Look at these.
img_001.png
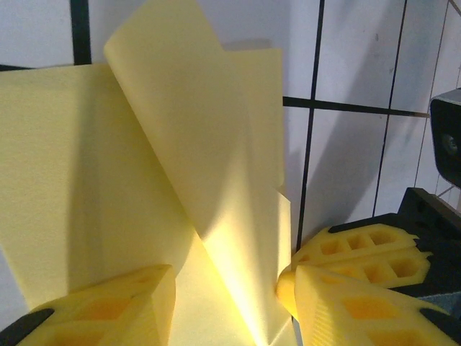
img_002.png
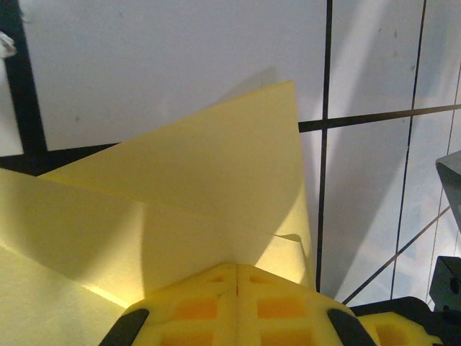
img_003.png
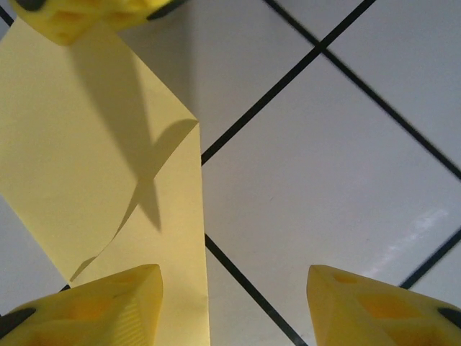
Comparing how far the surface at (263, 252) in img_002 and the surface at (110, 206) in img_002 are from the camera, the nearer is the surface at (110, 206) in img_002.
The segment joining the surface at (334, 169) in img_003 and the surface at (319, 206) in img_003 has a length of 1.8 cm.
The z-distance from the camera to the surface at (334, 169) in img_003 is 12.7 cm.
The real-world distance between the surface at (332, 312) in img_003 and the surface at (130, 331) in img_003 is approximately 5.1 cm.
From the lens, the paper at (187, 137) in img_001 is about 8.1 cm away.
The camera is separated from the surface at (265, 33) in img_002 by 8.7 cm.
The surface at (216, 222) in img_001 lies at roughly 9.4 cm from the camera.
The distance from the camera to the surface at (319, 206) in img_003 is 12.6 cm.
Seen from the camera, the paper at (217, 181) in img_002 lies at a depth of 8.3 cm.
